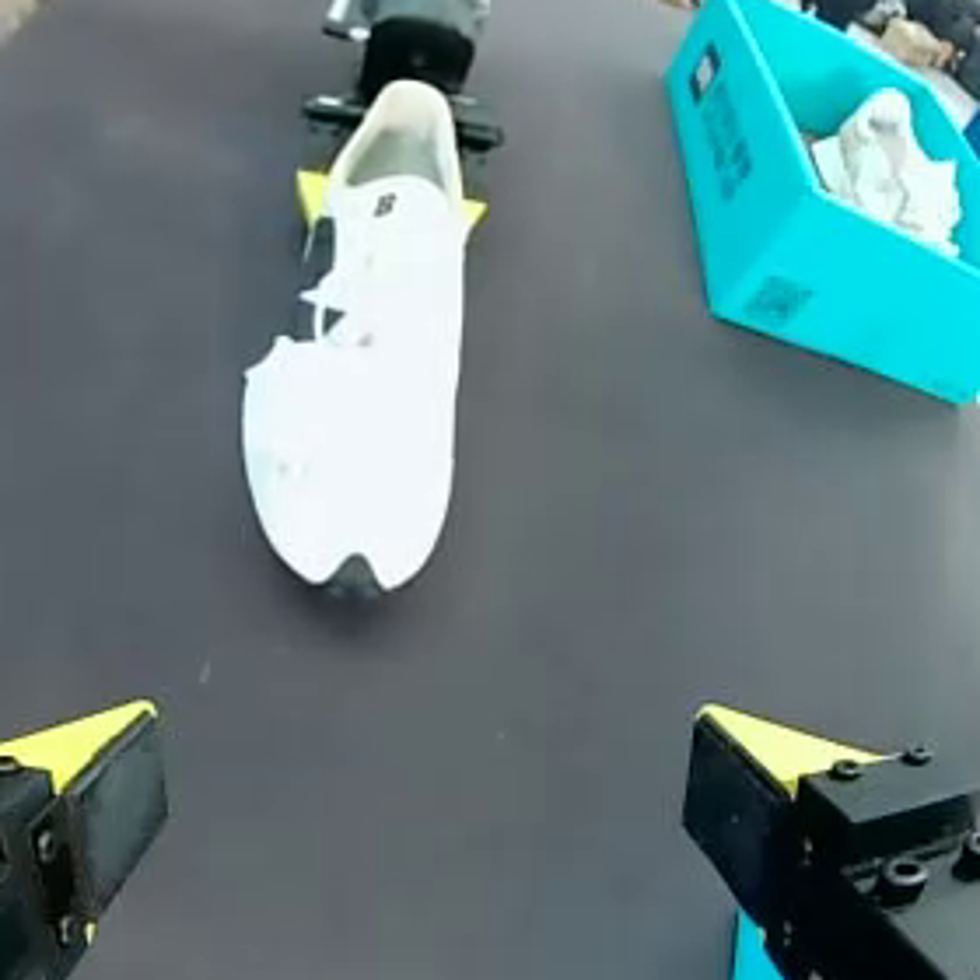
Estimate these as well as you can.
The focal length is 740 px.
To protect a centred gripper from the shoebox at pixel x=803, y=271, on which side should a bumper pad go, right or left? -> right
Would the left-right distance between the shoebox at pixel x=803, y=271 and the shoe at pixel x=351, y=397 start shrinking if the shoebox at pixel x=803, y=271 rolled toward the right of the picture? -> no
